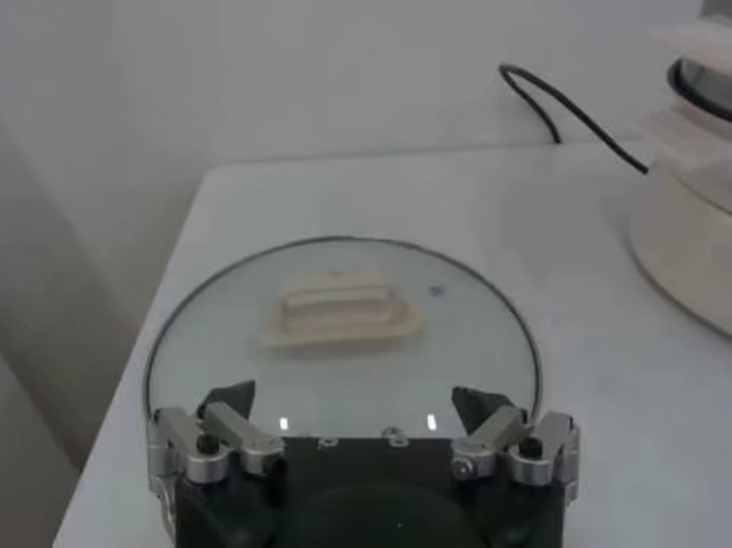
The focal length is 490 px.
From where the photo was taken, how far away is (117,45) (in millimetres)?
511

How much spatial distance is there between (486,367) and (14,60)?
0.573 metres

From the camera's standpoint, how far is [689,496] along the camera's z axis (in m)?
0.279

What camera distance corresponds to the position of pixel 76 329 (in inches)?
28.31

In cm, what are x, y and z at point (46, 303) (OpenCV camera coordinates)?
(-47.1, 4.3, 68.6)

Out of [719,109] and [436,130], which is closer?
[719,109]

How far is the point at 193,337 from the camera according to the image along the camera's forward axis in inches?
14.44

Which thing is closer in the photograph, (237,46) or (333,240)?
(333,240)

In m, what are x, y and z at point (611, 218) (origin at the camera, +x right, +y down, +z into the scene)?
(0.244, -0.056, 0.508)

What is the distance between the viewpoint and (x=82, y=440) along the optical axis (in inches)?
34.40

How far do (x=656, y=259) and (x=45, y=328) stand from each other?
0.790 m

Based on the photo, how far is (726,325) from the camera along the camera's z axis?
0.367 meters

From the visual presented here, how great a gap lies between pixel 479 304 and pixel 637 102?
1.363 ft

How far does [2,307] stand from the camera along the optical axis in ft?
2.235

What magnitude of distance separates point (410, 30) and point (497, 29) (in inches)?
3.84

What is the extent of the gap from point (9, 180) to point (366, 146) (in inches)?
17.62

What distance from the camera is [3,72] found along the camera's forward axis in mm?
505

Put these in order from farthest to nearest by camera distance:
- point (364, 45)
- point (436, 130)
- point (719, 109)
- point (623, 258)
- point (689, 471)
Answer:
point (436, 130) → point (364, 45) → point (623, 258) → point (719, 109) → point (689, 471)

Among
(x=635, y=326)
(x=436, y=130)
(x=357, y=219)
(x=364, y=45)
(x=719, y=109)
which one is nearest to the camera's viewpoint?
(x=719, y=109)

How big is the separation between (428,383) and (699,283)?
21.6 cm

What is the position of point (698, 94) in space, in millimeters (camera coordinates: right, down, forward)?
(232, -125, 359)

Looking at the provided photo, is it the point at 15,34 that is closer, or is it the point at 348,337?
the point at 348,337

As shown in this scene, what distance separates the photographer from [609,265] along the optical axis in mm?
447
